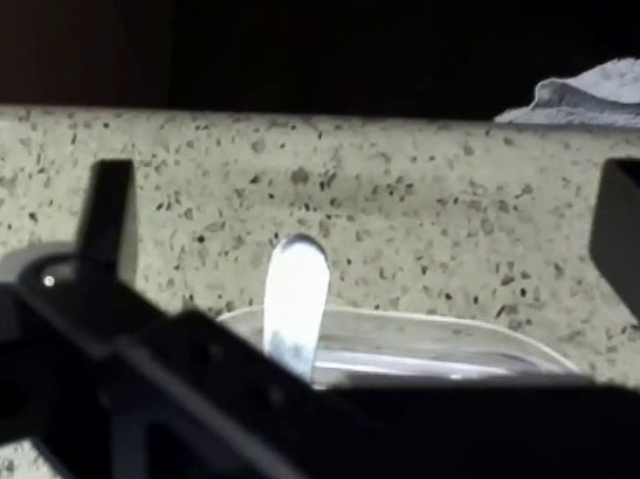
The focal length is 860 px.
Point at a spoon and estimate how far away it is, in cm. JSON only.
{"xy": [295, 303], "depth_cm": 19.6}
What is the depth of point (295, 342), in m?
0.20
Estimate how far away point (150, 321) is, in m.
0.10
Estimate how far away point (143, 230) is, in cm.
27.5
